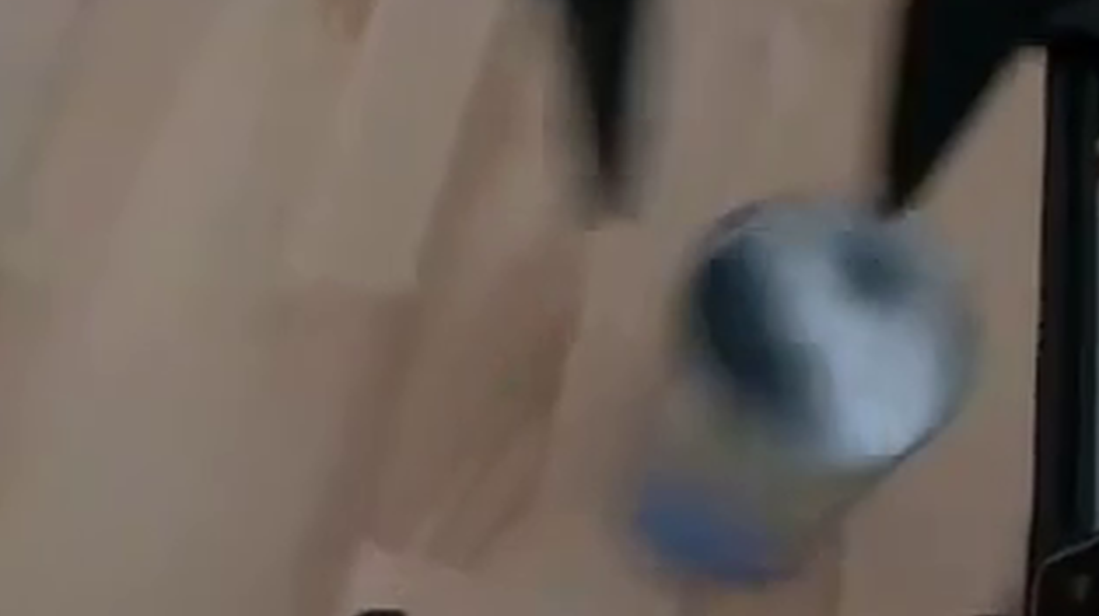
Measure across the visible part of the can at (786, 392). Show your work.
Real size ≈ 6.1 cm
Opposite edges: (672, 365), (940, 429)
Apparent size = sqrt((940 - 672)^2 + (429 - 365)^2) = 276 px
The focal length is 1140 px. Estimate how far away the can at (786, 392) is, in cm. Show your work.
Distance = focal length * real size / apparent size = 1140 * 6.1 / 276 = 25.2 cm
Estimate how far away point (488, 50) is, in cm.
39.0
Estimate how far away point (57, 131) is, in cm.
35.4
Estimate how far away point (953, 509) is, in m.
0.352
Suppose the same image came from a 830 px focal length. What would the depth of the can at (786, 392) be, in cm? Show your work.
Distance = focal length * real size / apparent size = 830 * 6.1 / 276 = 18.3 cm
